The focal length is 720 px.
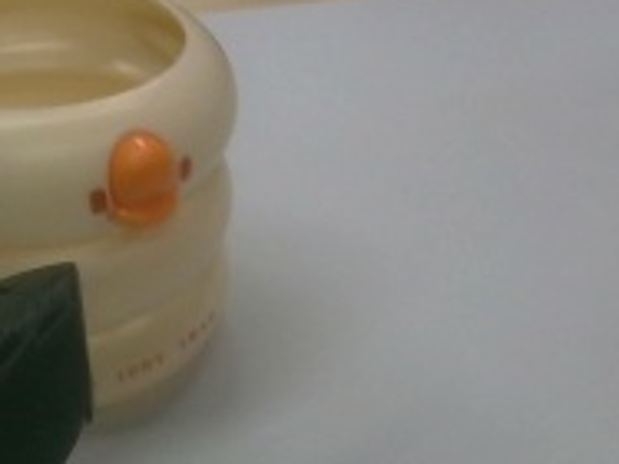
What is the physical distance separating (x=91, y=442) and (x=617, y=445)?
0.534 ft

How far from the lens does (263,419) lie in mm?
219

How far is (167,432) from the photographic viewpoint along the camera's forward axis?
8.35 inches

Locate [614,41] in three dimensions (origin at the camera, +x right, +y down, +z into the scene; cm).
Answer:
(20.3, -12.7, 47.5)

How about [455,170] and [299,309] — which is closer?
[299,309]

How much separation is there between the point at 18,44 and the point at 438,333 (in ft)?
0.541

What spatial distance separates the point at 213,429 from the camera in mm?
214

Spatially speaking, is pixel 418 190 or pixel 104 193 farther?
pixel 418 190

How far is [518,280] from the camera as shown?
0.922ft

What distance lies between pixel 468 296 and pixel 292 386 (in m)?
0.082

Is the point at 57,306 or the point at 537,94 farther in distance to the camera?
the point at 537,94

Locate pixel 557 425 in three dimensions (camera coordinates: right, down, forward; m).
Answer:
(0.080, 0.063, 0.229)

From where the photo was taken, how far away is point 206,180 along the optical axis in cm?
19.1

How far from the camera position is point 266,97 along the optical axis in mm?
365

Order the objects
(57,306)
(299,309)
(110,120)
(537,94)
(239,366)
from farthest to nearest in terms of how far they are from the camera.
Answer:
(537,94) → (299,309) → (239,366) → (110,120) → (57,306)

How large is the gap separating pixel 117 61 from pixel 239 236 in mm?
89

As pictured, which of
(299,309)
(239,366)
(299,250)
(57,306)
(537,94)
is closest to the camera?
(57,306)

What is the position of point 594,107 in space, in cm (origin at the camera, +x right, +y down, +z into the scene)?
(16.0, -7.0, 40.1)

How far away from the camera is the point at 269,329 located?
0.813 feet

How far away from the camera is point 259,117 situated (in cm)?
35.1

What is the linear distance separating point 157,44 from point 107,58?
0.062 feet

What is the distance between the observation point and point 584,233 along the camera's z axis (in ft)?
1.017

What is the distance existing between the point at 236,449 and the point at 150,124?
0.328 feet
